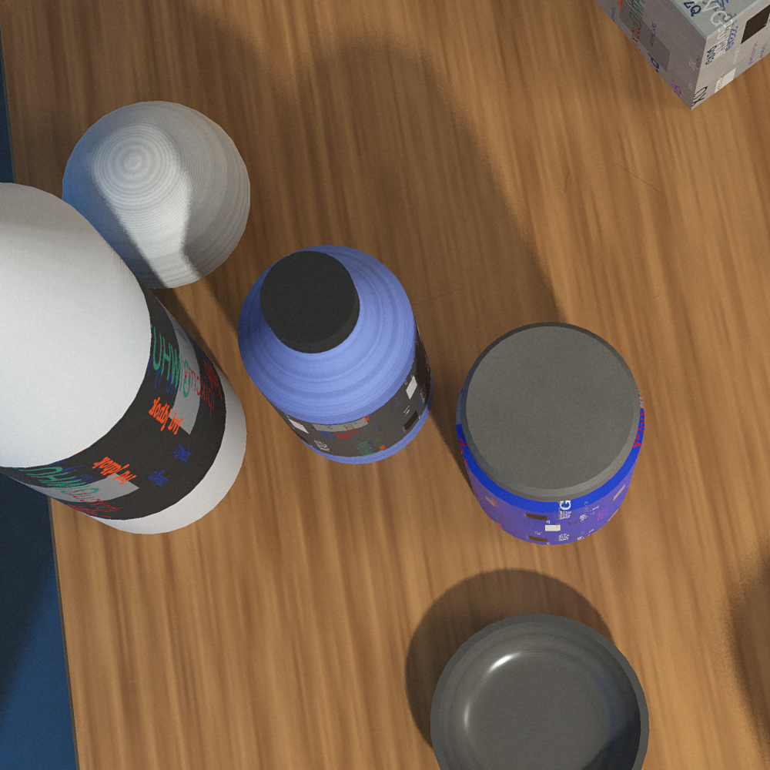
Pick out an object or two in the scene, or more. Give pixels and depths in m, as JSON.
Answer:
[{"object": "jar", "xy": [550, 431], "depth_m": 0.485}, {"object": "bowl", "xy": [539, 701], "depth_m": 0.570}]

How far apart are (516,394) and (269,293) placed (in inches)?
3.30

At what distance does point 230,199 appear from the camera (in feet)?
1.89

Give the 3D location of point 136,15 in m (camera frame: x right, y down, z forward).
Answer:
(-0.105, -0.156, 0.654)

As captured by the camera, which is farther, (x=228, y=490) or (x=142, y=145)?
(x=228, y=490)

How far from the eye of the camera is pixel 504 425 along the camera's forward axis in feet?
1.60

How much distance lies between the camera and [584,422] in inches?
19.08

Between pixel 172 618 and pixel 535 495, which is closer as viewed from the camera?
pixel 535 495

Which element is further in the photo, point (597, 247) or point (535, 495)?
point (597, 247)

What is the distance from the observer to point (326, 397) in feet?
1.67

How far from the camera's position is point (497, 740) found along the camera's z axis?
1.864 feet

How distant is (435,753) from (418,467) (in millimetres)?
109

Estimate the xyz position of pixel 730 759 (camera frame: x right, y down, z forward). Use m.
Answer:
(0.125, 0.136, 0.562)

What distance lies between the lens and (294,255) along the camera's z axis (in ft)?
1.59

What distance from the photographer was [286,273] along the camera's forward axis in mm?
484

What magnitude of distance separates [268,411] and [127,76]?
0.16 m

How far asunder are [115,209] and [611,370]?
7.66 inches

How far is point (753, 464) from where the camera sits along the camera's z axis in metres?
0.58
